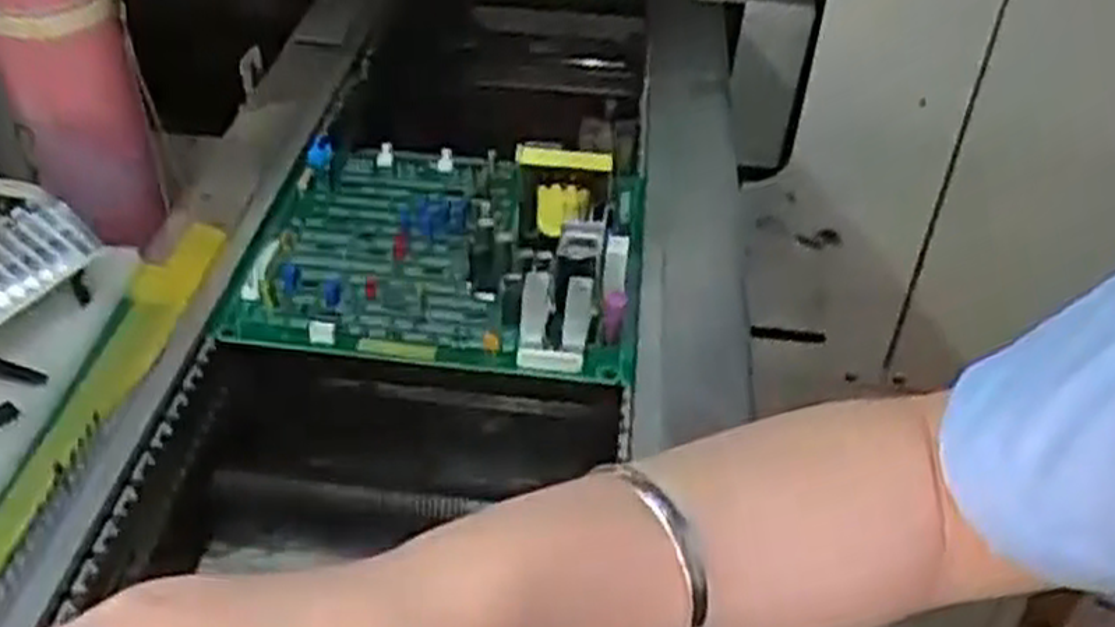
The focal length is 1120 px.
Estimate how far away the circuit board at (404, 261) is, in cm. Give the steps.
Endpoints: (254, 248), (632, 285)
Real span ≈ 18.3 cm
Span in the image = sqrt((632 - 254)^2 + (285 - 248)^2) = 380 px
Depth = focal length * real span / span in the image = 1120 * 18.3 / 380 = 53.9 cm
